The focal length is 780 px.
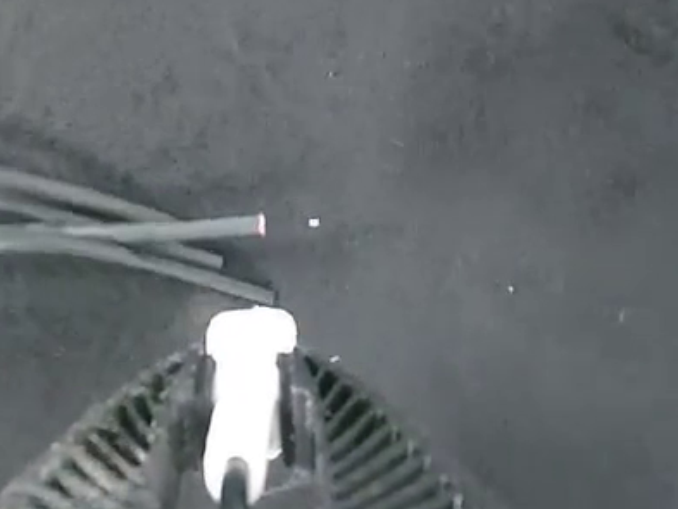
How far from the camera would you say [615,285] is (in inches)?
8.70

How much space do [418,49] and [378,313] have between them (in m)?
0.070

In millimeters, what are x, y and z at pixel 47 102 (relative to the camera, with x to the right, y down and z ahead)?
(-74, -39, 197)

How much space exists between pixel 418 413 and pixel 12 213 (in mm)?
123

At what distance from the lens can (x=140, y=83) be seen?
198mm

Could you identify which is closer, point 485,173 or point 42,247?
point 42,247

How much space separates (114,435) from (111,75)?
12.0 centimetres

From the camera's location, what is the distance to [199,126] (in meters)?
0.202

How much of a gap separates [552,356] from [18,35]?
0.165m

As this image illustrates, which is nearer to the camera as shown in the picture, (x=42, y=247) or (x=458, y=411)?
(x=42, y=247)

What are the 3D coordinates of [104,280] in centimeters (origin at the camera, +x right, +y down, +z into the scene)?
(-6.3, 0.7, 20.6)

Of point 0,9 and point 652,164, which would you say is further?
point 652,164

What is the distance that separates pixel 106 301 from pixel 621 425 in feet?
0.487

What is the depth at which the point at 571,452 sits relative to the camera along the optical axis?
0.749 feet

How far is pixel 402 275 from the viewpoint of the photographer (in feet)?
0.703

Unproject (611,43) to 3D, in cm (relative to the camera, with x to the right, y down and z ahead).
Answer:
(7.0, -5.4, 20.9)

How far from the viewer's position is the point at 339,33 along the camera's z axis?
7.94 inches

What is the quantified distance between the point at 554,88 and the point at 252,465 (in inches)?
5.48

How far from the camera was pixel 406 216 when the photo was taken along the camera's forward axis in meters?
0.211

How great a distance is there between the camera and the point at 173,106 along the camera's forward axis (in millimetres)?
200

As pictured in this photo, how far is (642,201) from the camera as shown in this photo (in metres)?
0.218
